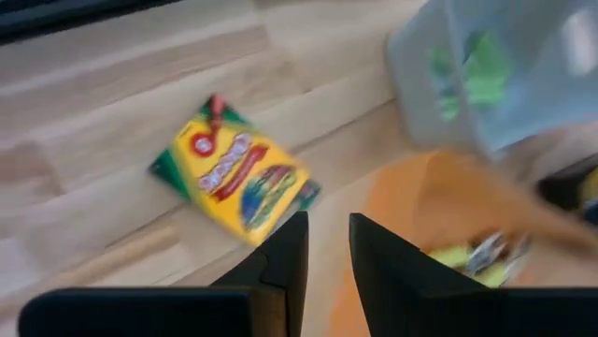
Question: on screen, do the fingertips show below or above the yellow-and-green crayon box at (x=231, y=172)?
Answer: below

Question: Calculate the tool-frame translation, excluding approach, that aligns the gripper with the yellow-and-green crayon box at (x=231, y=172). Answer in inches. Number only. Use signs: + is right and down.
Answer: -2.4, 0.8

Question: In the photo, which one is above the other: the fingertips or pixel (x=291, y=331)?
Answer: the fingertips

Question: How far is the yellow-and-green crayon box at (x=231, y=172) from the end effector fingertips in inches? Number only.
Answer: 5.1

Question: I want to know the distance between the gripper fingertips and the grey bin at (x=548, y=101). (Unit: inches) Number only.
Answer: 13.6

